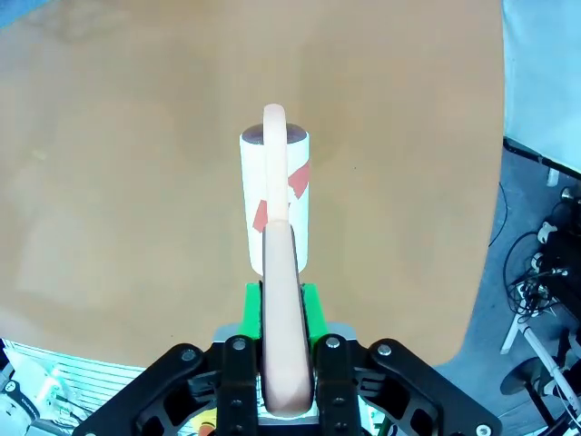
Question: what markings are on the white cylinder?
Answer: Red angular patches

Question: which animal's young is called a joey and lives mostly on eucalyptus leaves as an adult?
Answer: Koala

Question: How far from the camera would you say the table located at x=119, y=182 is?
Answer: The camera depth at the table located at x=119, y=182 is 37.3 centimetres.

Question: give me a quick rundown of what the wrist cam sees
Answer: A black gripper with green pads is at the bottom of the view, with a long pale beige piece running up between its fingers. Beyond it is a white cylinder with red marks and a dark end, against a plain tan tabletop. Cables and dark equipment are visible on the right, past the table edge.

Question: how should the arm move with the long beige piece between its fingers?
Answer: Slowly, with a steady grip

